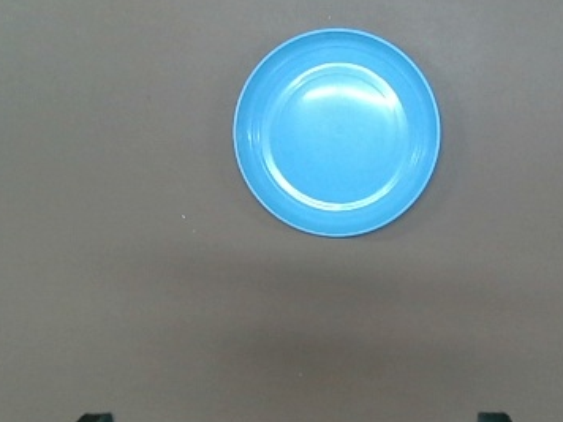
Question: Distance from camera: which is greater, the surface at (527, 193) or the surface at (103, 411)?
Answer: the surface at (103, 411)

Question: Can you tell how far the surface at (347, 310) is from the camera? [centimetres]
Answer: roughly 62.1cm

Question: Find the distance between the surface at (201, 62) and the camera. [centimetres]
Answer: roughly 61.0cm

